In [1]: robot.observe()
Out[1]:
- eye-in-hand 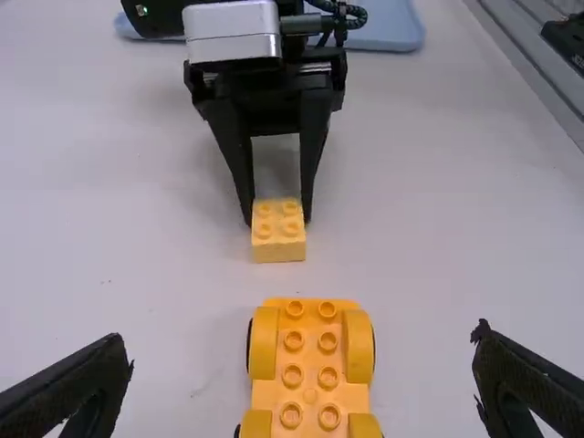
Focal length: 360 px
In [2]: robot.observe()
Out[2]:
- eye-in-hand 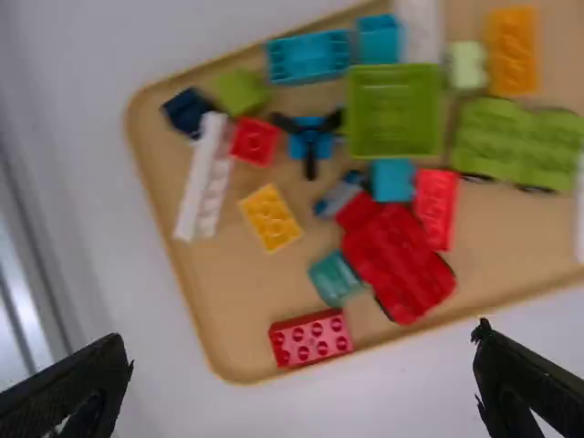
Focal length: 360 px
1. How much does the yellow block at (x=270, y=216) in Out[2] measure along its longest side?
The longest visible dimension of the yellow block at (x=270, y=216) in Out[2] is 4.8 centimeters.
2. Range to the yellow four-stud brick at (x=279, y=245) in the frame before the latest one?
Relative to the camera, the yellow four-stud brick at (x=279, y=245) in the frame before the latest one sits at a depth of 21.2 centimeters.
